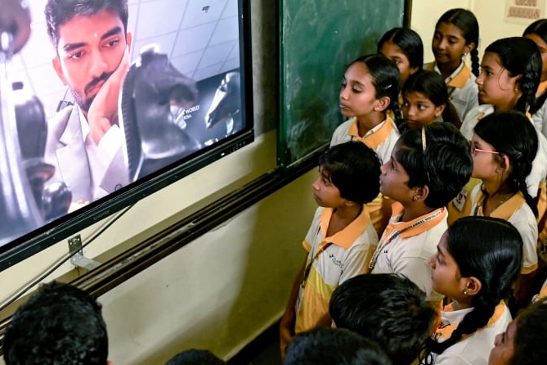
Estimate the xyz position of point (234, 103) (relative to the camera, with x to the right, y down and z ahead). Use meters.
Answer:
(-0.14, -0.29, 2.66)

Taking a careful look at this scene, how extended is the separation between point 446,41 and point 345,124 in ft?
2.82

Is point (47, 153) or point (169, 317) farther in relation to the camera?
point (169, 317)

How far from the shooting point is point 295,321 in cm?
261

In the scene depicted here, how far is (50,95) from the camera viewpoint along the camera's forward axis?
1937 mm

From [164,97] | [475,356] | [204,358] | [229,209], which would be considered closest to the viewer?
[204,358]

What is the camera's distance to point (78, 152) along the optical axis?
2066 mm

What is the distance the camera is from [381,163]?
8.32ft

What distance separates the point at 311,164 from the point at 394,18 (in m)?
0.94

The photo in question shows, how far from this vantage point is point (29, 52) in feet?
6.07

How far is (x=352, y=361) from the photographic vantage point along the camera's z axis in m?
1.22

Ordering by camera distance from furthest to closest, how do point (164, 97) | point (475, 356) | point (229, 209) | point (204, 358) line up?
point (229, 209) > point (164, 97) > point (475, 356) > point (204, 358)

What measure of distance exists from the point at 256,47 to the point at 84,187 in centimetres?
99

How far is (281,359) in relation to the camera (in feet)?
10.6

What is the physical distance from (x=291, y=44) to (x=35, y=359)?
1854 mm

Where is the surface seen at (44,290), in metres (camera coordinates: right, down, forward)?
(-0.48, 0.23, 1.51)

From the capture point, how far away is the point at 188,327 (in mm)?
2852

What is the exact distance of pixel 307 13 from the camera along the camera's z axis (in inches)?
115

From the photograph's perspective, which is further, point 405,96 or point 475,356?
point 405,96

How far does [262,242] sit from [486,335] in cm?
147

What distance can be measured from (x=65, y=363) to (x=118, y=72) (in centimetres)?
103

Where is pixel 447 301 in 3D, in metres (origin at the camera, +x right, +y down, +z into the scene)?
(0.49, 0.34, 2.02)

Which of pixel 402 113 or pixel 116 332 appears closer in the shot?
pixel 116 332
